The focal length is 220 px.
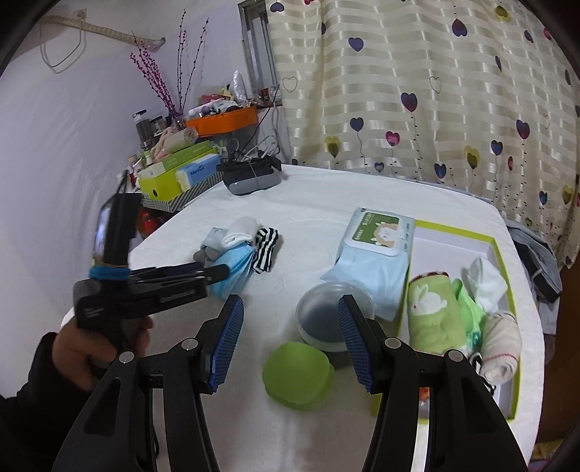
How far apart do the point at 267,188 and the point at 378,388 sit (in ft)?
1.753

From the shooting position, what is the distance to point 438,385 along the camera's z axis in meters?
0.054

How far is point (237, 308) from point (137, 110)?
1295mm

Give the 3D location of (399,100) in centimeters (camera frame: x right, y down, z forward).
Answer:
(34.2, -42.5, 54.7)

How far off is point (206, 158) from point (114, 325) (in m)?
0.622

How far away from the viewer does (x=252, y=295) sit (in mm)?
287

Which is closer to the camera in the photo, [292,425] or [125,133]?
[292,425]

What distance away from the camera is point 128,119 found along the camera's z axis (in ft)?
2.715

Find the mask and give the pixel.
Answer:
(232, 269)

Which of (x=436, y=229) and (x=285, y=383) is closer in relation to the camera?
(x=285, y=383)

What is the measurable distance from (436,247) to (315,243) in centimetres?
19.9

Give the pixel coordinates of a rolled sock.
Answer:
(501, 342)

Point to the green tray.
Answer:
(504,291)

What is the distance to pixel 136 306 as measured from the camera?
0.138m

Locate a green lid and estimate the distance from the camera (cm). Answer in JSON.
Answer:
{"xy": [297, 378], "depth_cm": 13.9}

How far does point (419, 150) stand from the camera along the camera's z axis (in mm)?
603

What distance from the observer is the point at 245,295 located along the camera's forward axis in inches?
11.34

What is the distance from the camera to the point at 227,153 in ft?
2.730

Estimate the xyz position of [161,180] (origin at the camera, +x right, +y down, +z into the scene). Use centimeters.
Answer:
(-38.3, -17.0, 57.8)

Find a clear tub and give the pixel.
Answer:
(330, 316)

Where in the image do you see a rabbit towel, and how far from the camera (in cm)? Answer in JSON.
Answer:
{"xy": [432, 313], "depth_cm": 18.4}

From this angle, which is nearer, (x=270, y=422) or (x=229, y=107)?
(x=270, y=422)

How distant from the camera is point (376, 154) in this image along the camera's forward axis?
652mm
